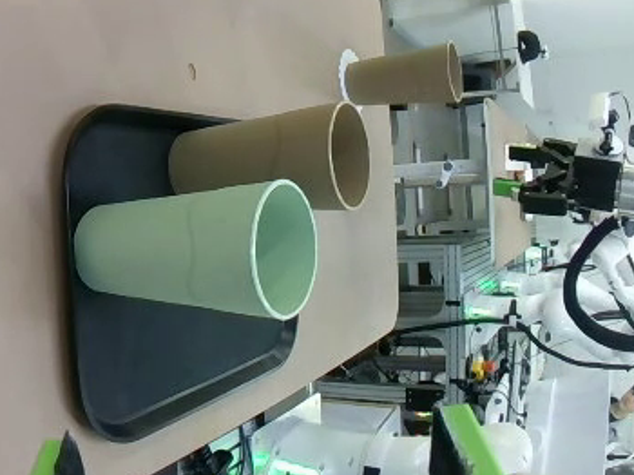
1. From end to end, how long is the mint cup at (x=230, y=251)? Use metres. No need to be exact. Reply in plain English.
Probably 0.17 meters.
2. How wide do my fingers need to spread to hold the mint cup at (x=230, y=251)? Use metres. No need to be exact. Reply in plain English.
About 0.07 meters.
